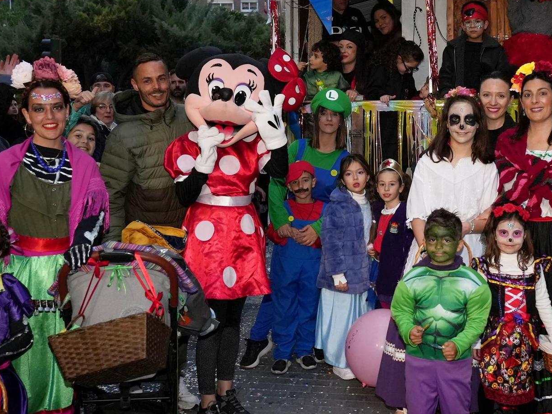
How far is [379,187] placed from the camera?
17.9 feet

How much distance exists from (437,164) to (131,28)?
2672 cm

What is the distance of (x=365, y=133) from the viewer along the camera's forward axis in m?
6.85

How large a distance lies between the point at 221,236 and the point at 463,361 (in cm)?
152

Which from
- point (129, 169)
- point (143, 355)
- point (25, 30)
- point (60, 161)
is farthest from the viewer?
point (25, 30)

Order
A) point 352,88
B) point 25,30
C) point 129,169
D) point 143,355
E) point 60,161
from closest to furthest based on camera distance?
point 143,355, point 60,161, point 129,169, point 352,88, point 25,30

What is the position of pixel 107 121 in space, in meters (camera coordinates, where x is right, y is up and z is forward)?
(-1.47, 0.75, 6.62)

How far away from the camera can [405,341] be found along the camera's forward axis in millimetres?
3778

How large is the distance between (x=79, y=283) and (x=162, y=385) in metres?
1.26

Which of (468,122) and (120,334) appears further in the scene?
(468,122)

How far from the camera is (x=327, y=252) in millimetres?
5398

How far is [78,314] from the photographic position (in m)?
3.64

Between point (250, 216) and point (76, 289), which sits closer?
point (76, 289)

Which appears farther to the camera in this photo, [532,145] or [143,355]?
[532,145]

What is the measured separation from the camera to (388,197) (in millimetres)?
5416

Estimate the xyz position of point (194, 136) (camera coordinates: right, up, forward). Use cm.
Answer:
(-47, 41, 438)

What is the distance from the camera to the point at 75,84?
4528mm

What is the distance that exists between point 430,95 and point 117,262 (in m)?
3.62

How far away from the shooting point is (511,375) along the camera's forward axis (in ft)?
13.7

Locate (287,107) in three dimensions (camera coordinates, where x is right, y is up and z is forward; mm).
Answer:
(73, 639, 4859)

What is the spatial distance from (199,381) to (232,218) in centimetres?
100

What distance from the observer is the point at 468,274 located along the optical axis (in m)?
3.82

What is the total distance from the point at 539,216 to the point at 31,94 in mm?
2910
